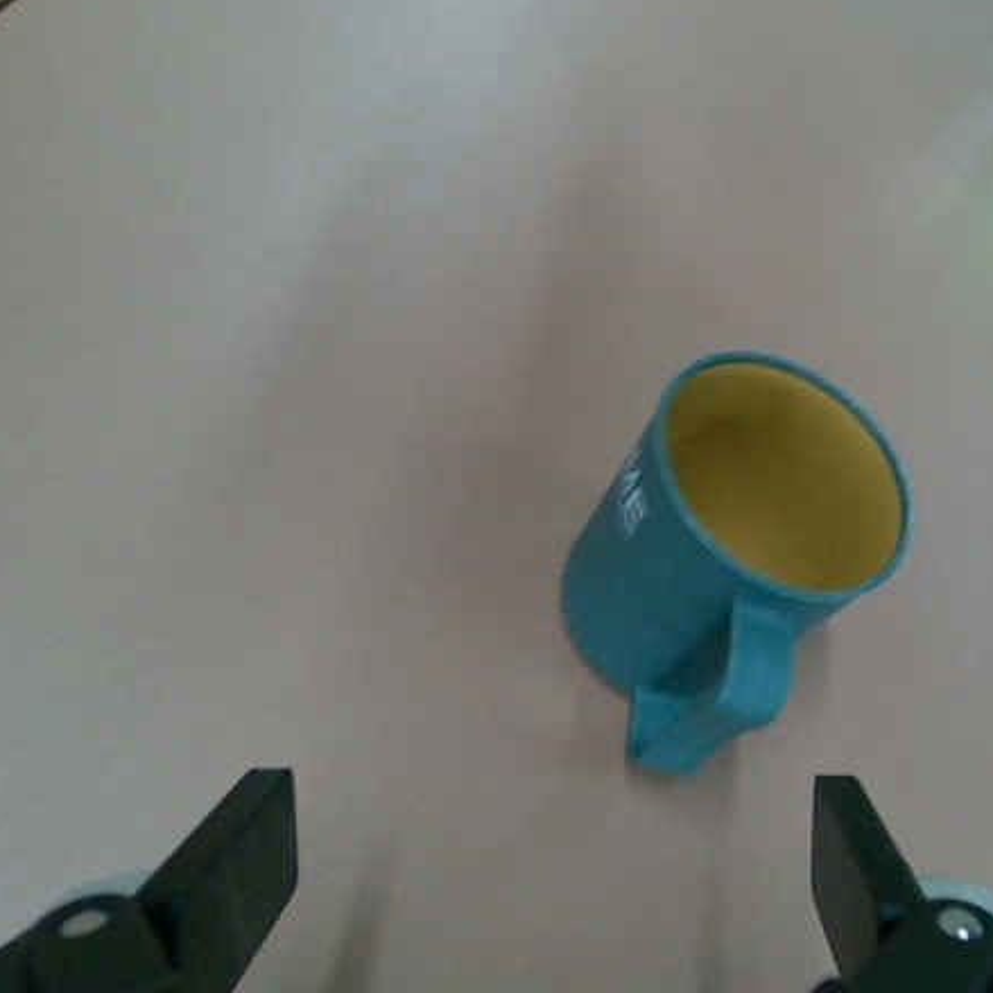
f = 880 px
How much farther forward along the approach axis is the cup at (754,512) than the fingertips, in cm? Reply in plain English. The remaining forward travel before the fingers are even with the cup at (754,512) is 14.3 centimetres.
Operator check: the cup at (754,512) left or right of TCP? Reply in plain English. To bring the tool in line with the cup at (754,512), nudge it right.
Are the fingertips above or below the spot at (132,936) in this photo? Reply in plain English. In the photo, the fingertips are above the spot at (132,936).
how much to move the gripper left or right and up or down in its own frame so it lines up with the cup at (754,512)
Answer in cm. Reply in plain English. In the end effector's frame, pointing the fingers straight at the cup at (754,512) calls for a shift of 5.9 centimetres to the right and 3.2 centimetres up.
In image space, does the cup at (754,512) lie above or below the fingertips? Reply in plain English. In the picture, the cup at (754,512) is above the fingertips.
